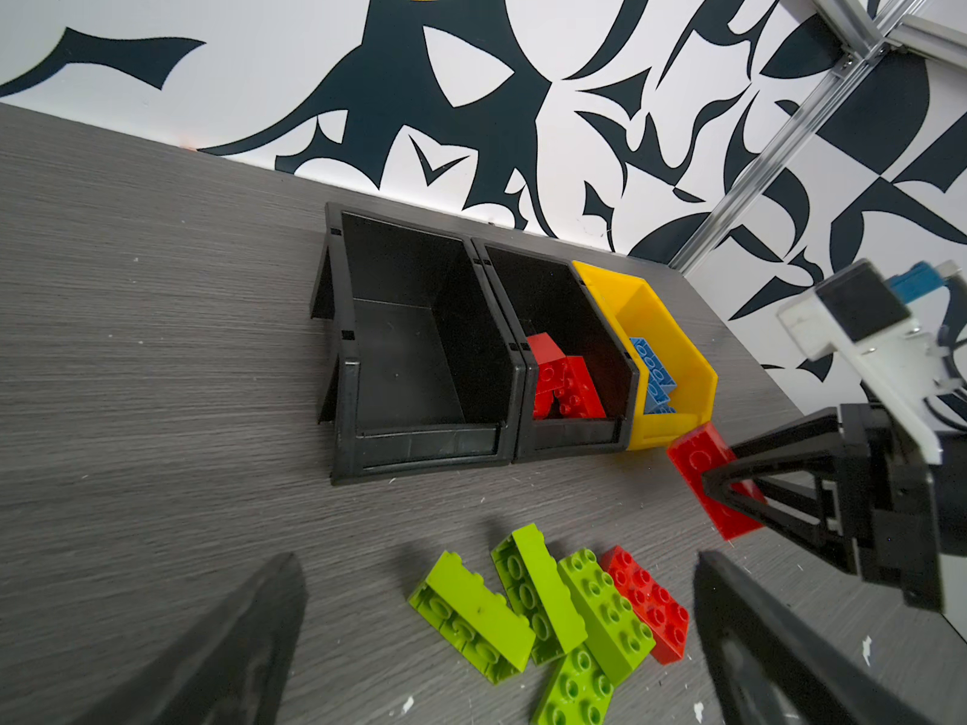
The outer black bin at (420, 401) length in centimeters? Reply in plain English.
My estimate is 18.3 cm.
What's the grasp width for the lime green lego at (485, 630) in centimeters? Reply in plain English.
I'd say 3.9 cm.
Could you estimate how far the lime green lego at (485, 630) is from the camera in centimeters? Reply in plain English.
About 20.7 cm from the camera.
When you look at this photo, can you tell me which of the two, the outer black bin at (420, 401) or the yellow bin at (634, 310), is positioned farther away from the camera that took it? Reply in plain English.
The yellow bin is the farther one.
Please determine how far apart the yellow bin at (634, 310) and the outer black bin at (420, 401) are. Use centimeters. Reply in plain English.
Around 29.4 cm.
